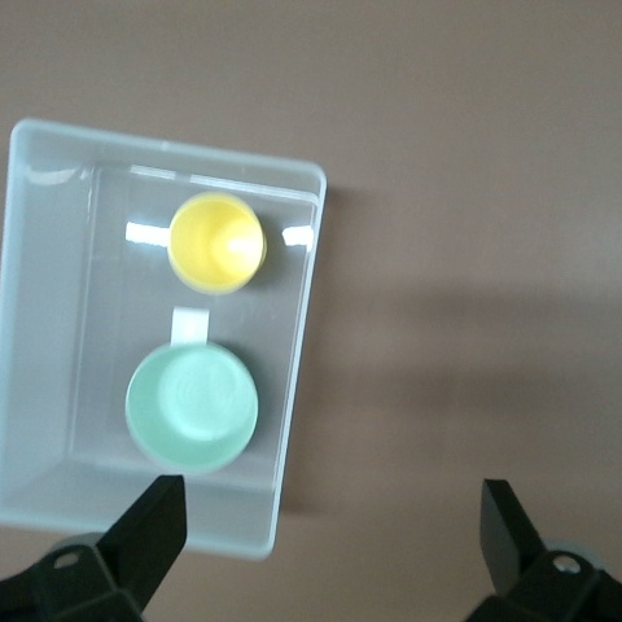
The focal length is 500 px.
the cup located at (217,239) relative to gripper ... 129mm left, 107mm up, 312mm forward.
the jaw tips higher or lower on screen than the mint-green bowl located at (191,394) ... Lower.
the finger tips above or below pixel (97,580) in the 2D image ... Above.
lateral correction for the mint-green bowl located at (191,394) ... 166mm left.
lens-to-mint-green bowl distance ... 500mm.
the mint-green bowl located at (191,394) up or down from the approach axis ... Down.
